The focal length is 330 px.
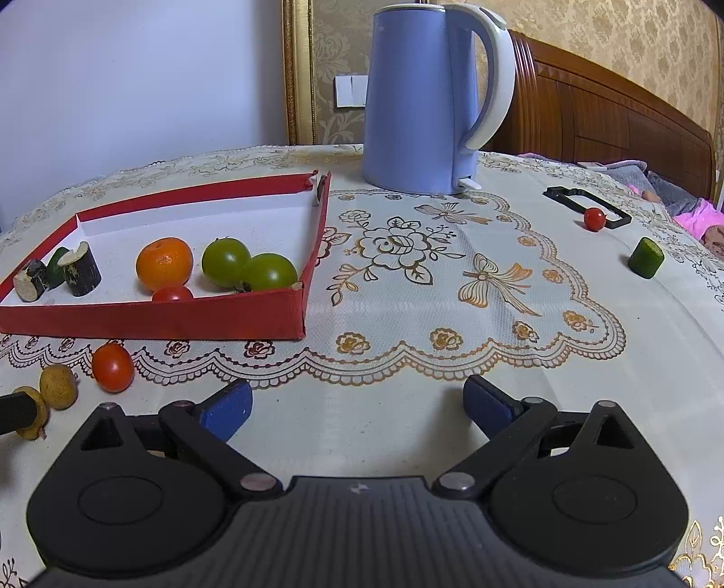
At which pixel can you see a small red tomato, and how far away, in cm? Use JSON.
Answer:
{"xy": [594, 218], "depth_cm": 30.2}

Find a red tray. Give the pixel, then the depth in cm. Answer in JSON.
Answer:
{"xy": [181, 319], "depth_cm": 17.0}

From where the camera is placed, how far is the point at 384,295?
0.714 ft

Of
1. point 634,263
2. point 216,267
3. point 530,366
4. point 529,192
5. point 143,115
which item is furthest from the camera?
point 143,115

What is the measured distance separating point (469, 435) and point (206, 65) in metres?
1.017

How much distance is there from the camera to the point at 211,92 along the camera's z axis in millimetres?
749

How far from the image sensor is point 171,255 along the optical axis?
0.209m

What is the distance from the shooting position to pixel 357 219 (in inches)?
12.24

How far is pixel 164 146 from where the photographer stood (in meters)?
0.798

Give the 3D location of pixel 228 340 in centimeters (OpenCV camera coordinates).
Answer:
(-7.5, 2.3, 18.6)

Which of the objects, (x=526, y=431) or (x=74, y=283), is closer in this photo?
(x=526, y=431)

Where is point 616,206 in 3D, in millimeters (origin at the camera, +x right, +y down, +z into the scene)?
(393, -143, 391)

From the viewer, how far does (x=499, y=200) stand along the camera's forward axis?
363 millimetres

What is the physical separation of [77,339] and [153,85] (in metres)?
0.898

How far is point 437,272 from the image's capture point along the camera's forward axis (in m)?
0.238

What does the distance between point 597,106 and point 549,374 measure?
123.1 centimetres

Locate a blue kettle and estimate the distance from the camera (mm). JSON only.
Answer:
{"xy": [430, 100], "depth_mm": 309}

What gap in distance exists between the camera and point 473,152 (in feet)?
1.121

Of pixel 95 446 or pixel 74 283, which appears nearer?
pixel 95 446

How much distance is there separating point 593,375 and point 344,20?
91.3 cm
